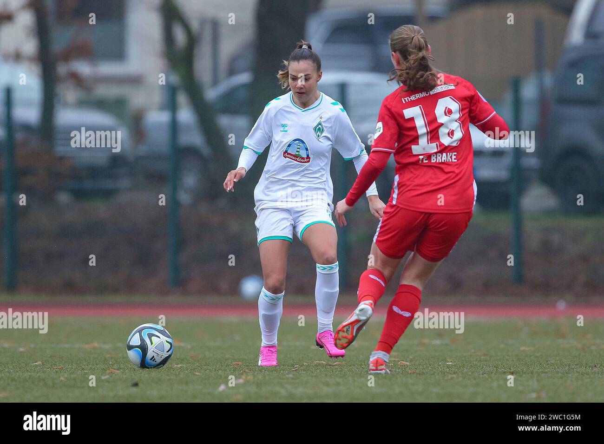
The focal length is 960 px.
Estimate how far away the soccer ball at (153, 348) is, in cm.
602.7
